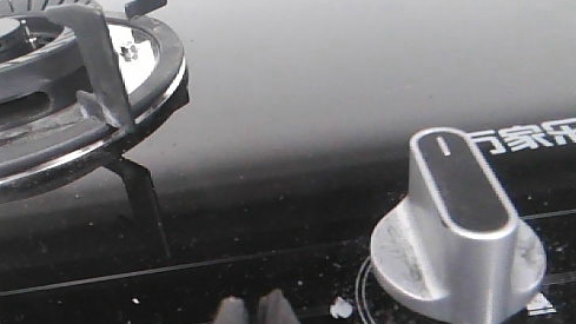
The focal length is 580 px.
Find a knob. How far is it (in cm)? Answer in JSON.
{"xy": [459, 227], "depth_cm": 12.8}
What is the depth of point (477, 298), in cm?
13.4
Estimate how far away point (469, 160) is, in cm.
14.5
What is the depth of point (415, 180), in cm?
15.1
